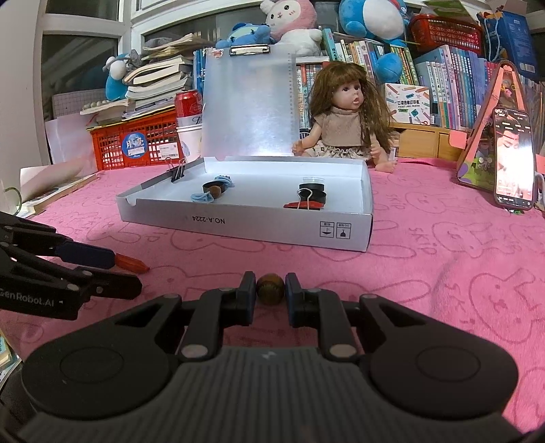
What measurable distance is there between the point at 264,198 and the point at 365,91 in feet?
1.095

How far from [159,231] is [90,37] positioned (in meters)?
0.888

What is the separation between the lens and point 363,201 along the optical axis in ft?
0.992

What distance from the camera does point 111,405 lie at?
0.032 meters

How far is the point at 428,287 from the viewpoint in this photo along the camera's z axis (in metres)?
0.161

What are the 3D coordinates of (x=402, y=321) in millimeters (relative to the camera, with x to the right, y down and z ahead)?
(44, 35, 70)

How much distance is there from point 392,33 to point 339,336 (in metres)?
0.748

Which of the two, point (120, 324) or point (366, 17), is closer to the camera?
point (120, 324)

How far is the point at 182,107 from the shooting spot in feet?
1.687

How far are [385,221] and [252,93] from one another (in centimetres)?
43.9

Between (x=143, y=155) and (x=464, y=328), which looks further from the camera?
(x=143, y=155)

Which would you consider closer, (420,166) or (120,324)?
(120,324)

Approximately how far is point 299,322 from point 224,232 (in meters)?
0.165

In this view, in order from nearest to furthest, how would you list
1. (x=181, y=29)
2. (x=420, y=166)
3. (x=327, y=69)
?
1. (x=327, y=69)
2. (x=420, y=166)
3. (x=181, y=29)

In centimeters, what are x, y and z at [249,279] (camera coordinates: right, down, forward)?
(-1.0, 3.0, 11.8)

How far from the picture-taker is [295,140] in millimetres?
533

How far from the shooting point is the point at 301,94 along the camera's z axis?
0.540 meters

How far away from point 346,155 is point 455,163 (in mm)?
273

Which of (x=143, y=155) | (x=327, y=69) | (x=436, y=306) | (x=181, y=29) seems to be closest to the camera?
(x=436, y=306)

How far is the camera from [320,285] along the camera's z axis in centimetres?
17.7

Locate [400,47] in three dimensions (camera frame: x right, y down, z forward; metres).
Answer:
(0.343, -0.442, 0.488)

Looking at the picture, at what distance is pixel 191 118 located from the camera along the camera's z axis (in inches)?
20.88

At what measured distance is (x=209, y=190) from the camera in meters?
0.347
